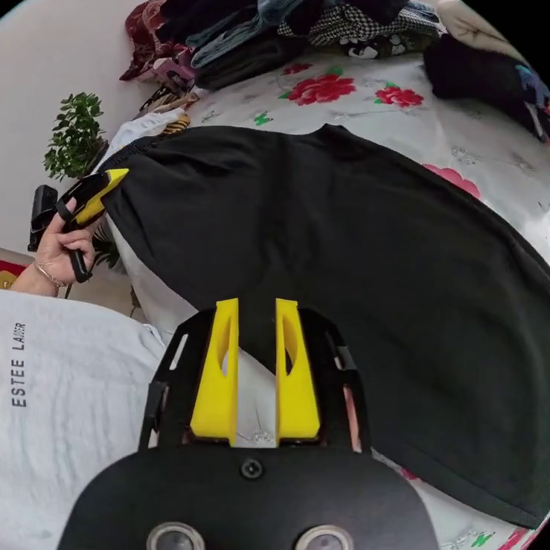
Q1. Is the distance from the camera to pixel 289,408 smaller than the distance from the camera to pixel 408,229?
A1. yes

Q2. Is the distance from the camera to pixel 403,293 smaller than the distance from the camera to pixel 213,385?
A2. no

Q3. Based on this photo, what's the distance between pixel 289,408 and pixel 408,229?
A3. roughly 28.2 centimeters

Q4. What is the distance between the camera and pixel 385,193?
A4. roughly 27.9 centimeters

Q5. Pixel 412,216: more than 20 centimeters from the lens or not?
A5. yes

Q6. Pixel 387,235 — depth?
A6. roughly 26.2 centimeters

